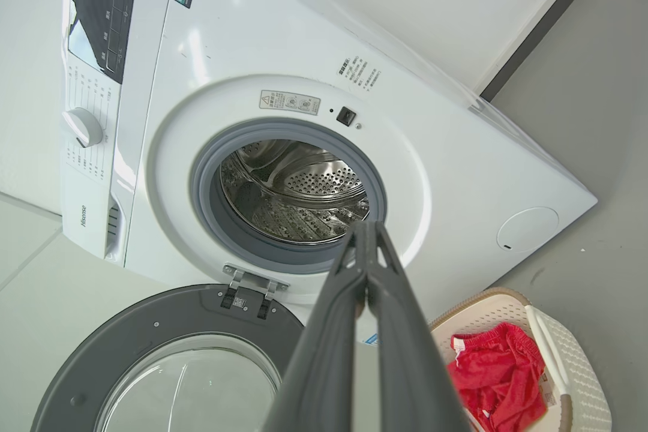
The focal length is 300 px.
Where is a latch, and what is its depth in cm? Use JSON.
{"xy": [247, 281], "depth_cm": 62.8}
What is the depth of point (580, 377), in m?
0.37
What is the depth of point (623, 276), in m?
0.46
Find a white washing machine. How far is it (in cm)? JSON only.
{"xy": [271, 128], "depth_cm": 43.3}
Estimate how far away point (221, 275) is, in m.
0.63
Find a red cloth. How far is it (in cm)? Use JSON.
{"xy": [498, 366], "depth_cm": 49.5}
